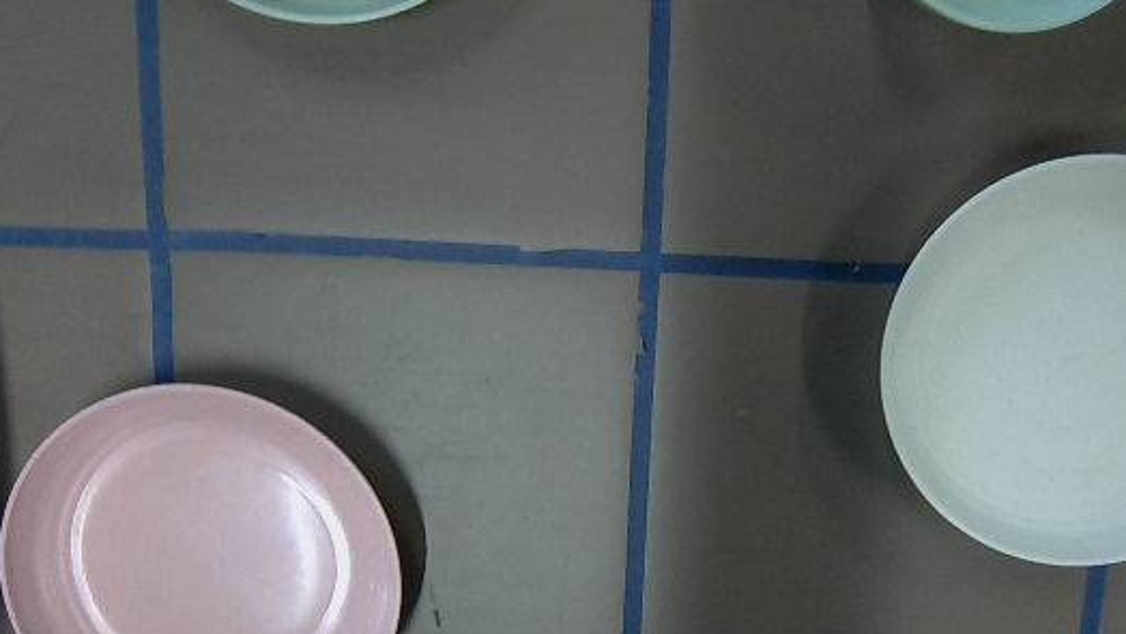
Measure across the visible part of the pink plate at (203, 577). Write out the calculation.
Physical size ≈ 20.3 cm
Edge pixels: (3, 572), (398, 572)
Apparent size = 398 - 3 = 395 px
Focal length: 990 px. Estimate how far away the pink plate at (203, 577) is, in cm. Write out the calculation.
Depth = focal length × physical size / apparent size = 990 × 20.3 / 395 = 50.9 cm
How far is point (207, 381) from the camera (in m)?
0.506
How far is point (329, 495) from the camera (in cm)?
51.3
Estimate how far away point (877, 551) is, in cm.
52.1
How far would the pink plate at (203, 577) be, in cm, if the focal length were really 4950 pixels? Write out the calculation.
Depth = focal length × physical size / apparent size = 4950 × 20.3 / 395 = 254.4 cm
